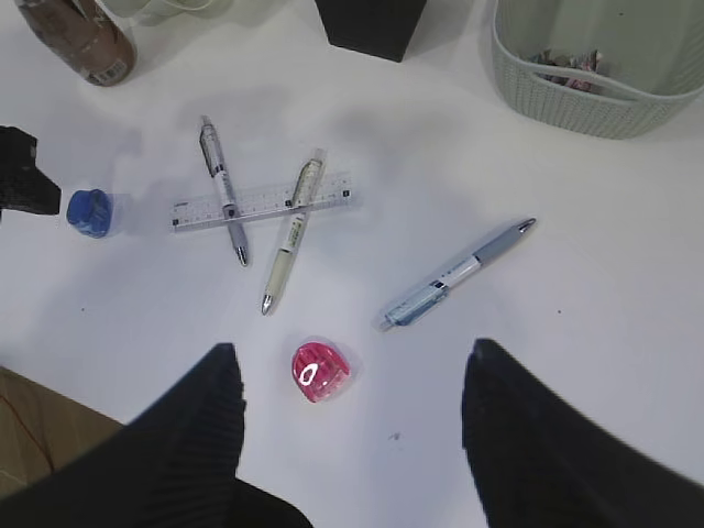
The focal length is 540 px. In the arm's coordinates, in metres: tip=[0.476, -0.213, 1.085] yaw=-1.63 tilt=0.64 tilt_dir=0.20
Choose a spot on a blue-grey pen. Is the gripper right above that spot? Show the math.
Blue-grey pen: at (429, 294)
Spot straight below the gripper: (415, 347)
Error right in the picture ≈ 0.013 m
Error up in the picture ≈ 0.040 m
Picture right, in the arm's axes = (cos(yaw), sin(yaw)) = (cos(-1.63), sin(-1.63)) = (-0.059, -0.998)
Picture up, in the arm's axes = (-sin(yaw), cos(yaw)) = (0.998, -0.059)
Move = error right * picture right + error up * picture up = 0.013 * (-0.059, -0.998) + 0.040 * (0.998, -0.059) = (0.039, -0.015) m
Target = tip + move = (0.476, -0.213) + (0.039, -0.015) = (0.515, -0.228) m
Distance to move = sqrt(0.039^2 + (-0.015)^2) = 0.042 m
Lined up (within 0.02 m)? 0.042 >= 0.02, so no
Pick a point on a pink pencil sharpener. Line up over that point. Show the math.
Pink pencil sharpener: at (321, 371)
Spot straight below the gripper: (415, 347)
Error right in the picture ≈ -0.069 m
Error up in the picture ≈ -0.017 m
Picture right, in the arm's axes = (cos(yaw), sin(yaw)) = (cos(-1.63), sin(-1.63)) = (-0.059, -0.998)
Picture up, in the arm's axes = (-sin(yaw), cos(yaw)) = (0.998, -0.059)
Move = error right * picture right + error up * picture up = -0.069 * (-0.059, -0.998) + (-0.017) * (0.998, -0.059) = (-0.013, 0.070) m
Target = tip + move = (0.476, -0.213) + (-0.013, 0.070) = (0.463, -0.143) m
Distance to move = sqrt((-0.013)^2 + 0.070^2) = 0.071 m
Already lined up (within 0.02 m)? 0.071 >= 0.02, so no
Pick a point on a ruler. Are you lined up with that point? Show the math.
Ruler: at (262, 202)
Spot straight below the gripper: (415, 347)
Error right in the picture ≈ -0.127 m
Error up in the picture ≈ 0.123 m
Picture right, in the arm's axes = (cos(yaw), sin(yaw)) = (cos(-1.63), sin(-1.63)) = (-0.059, -0.998)
Picture up, in the arm's axes = (-sin(yaw), cos(yaw)) = (0.998, -0.059)
Move = error right * picture right + error up * picture up = -0.127 * (-0.059, -0.998) + 0.123 * (0.998, -0.059) = (0.130, 0.119) m
Target = tip + move = (0.476, -0.213) + (0.130, 0.119) = (0.606, -0.094) m
Distance to move = sqrt(0.130^2 + 0.119^2) = 0.176 m
Lined up (within 0.02 m)? 0.176 >= 0.02, so no
